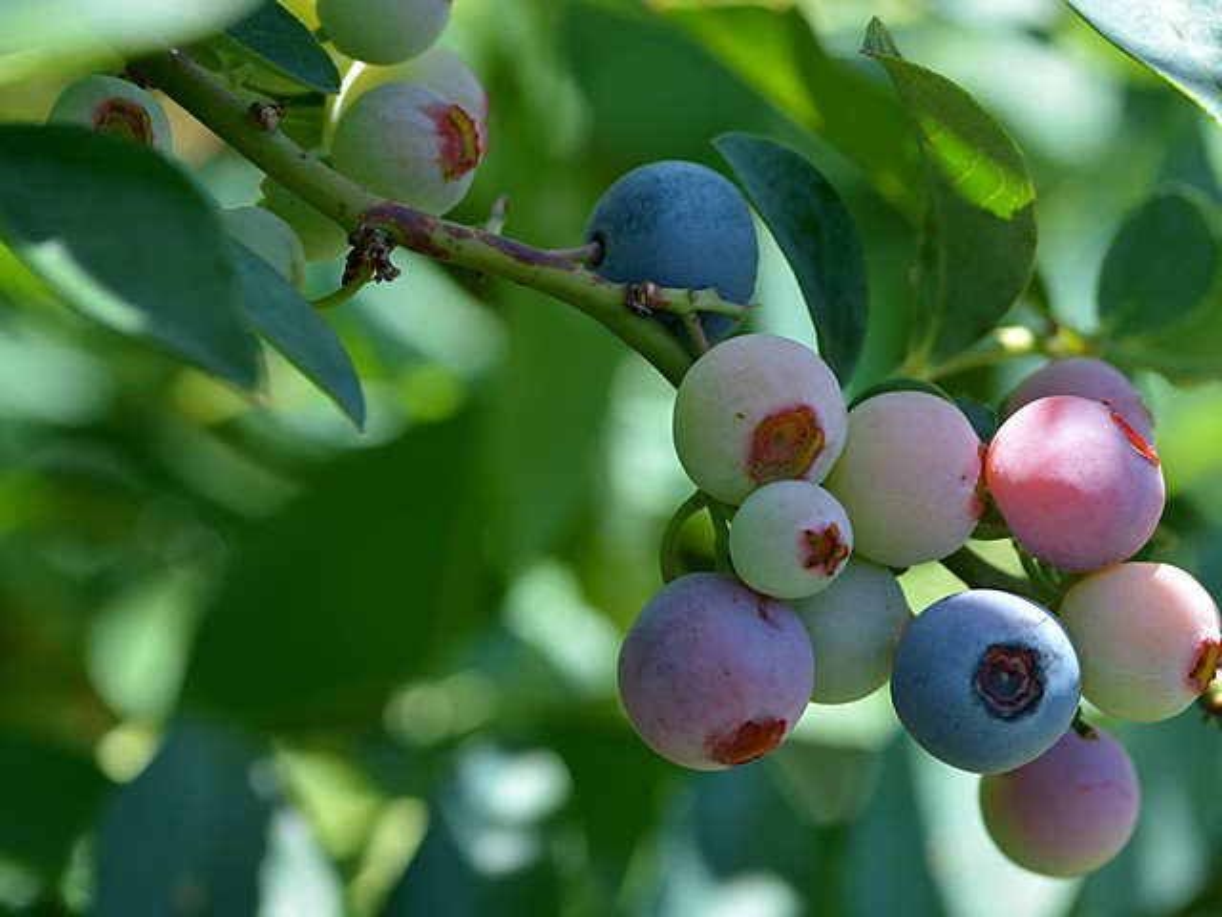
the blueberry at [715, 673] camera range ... 0.20 meters
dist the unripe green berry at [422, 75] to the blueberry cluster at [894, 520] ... 0.06 meters
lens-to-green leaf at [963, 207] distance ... 0.24 meters
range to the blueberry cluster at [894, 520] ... 0.20 meters
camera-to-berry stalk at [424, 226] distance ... 0.20 meters
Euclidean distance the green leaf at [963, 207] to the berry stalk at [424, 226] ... 0.06 meters
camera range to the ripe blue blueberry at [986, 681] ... 0.20 meters
